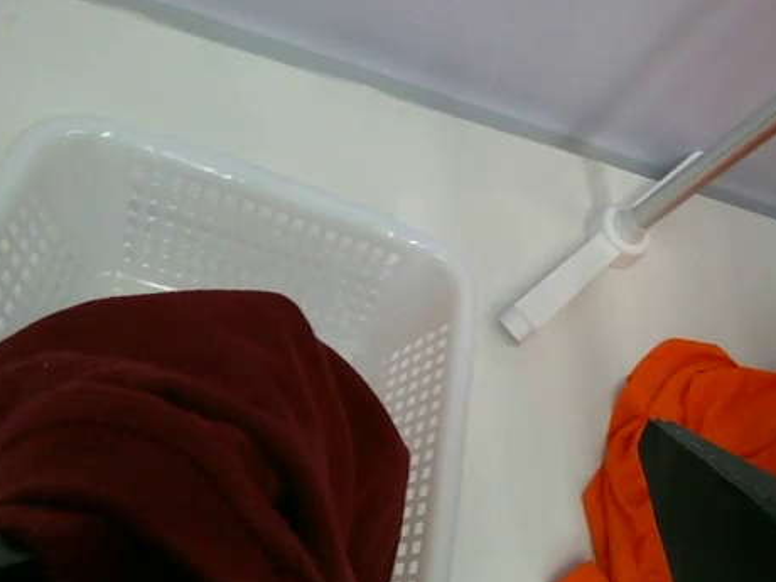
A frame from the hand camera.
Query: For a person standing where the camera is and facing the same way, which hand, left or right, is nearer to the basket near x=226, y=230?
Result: left
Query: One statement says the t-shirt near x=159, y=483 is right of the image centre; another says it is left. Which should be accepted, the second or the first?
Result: the second
